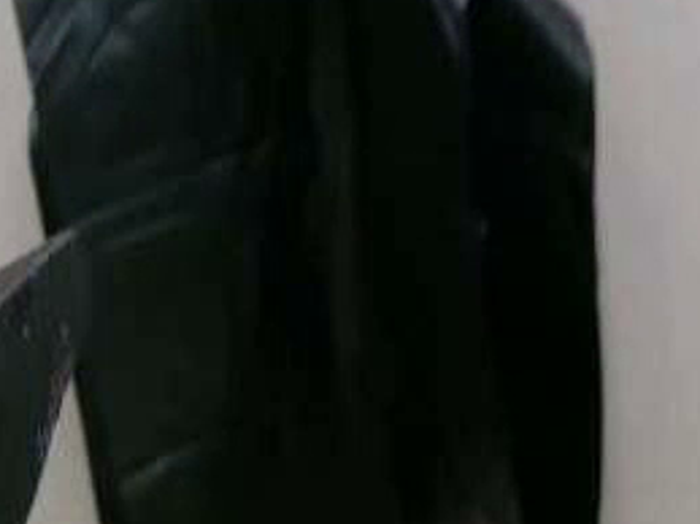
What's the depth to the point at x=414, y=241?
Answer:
45.0 centimeters
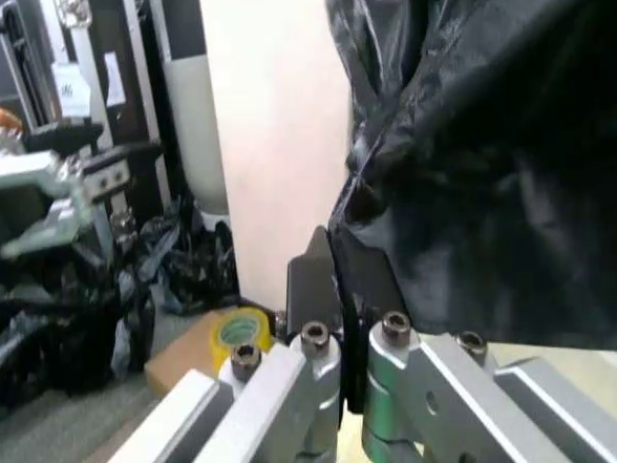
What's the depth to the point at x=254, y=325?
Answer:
70.4 centimeters
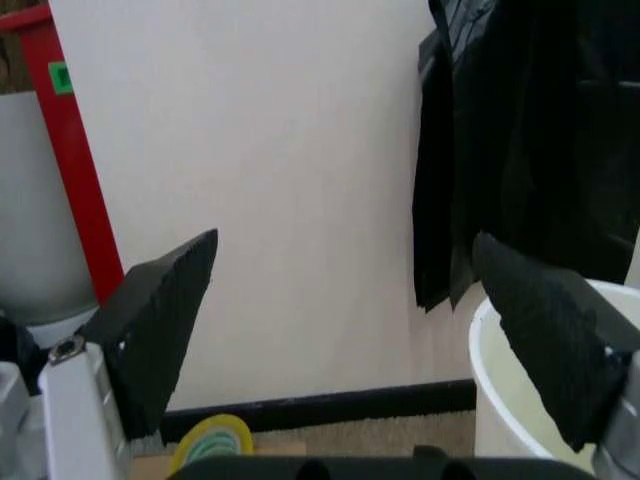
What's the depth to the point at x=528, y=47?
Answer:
39.1 centimeters
